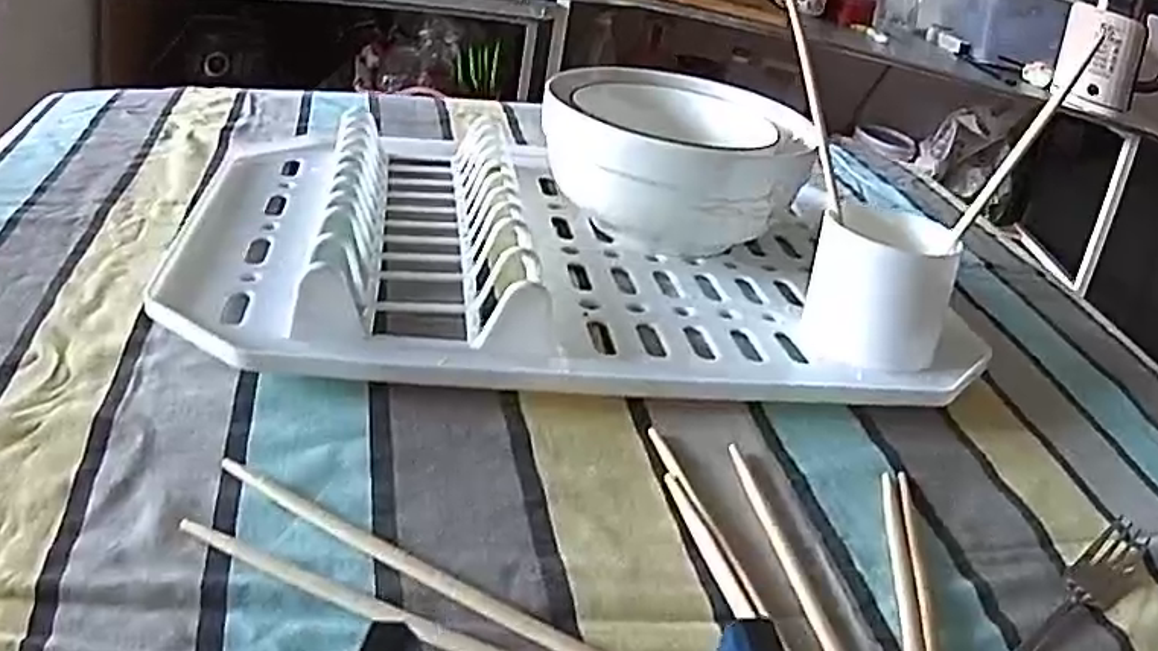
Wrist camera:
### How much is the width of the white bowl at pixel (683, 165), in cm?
about 13.2 cm

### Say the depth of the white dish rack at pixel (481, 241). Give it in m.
about 0.453 m

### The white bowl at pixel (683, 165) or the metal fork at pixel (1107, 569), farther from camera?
the white bowl

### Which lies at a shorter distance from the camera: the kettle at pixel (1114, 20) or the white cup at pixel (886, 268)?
the white cup

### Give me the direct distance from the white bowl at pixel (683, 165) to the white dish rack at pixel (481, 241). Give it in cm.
about 10.5 cm

